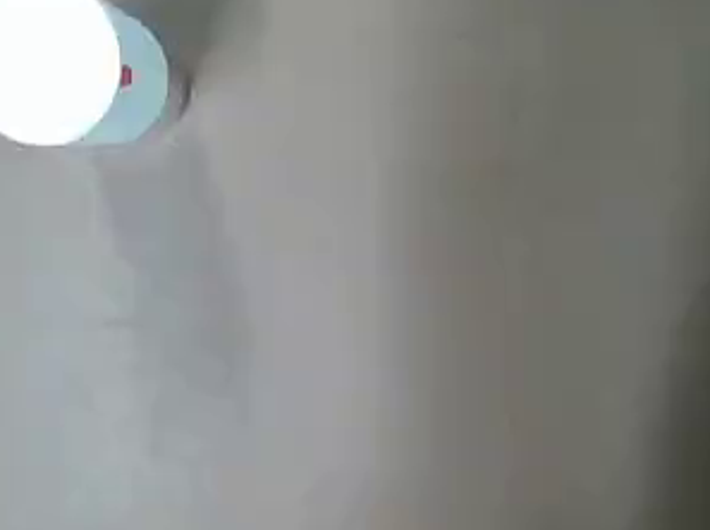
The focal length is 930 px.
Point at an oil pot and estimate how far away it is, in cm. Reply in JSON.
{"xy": [53, 53], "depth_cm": 32.3}
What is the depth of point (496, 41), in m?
0.493
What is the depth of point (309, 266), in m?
0.523
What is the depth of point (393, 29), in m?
0.490
